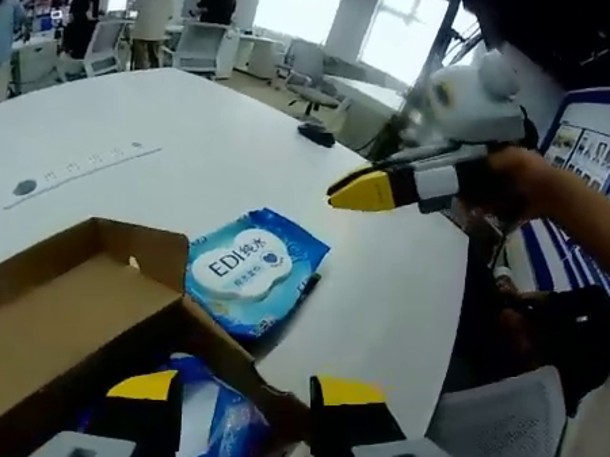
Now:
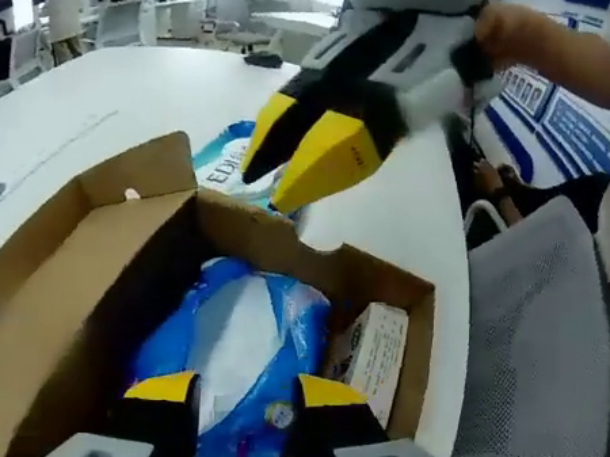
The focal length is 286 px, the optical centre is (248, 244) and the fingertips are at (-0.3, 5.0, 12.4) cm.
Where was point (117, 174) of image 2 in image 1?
[127, 238]
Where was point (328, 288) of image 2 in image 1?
[270, 415]
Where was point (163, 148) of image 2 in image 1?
[167, 241]
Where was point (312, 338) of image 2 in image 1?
[237, 451]
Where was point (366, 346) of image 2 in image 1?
out of view
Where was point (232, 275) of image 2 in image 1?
[193, 375]
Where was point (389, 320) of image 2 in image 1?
out of view
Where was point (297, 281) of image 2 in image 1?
[246, 400]
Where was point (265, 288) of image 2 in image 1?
[215, 396]
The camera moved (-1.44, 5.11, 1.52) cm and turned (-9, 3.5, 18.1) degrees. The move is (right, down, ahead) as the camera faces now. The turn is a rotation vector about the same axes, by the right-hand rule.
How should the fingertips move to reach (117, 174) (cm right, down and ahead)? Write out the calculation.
In image 1: (127, 238)
Lens distortion: too large to triangulate
Estimated depth ≈ 20.7 cm
Right of the camera ≈ -10.5 cm
Down from the camera ≈ -5.6 cm
Offset = (right, down, depth) − fingertips = (-10.5, -5.6, 20.7) − (-0.3, 5.0, 12.4) = (-10.2, -10.6, 8.3) cm
Between the fingers? no
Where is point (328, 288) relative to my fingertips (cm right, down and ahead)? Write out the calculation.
In image 1: (270, 415)
Lens distortion: too large to triangulate
Estimated depth ≈ 16.9 cm
Right of the camera ≈ 4.9 cm
Down from the camera ≈ 2.7 cm
Offset = (right, down, depth) − fingertips = (4.9, 2.7, 16.9) − (-0.3, 5.0, 12.4) = (5.2, -2.3, 4.5) cm
Between the fingers? no
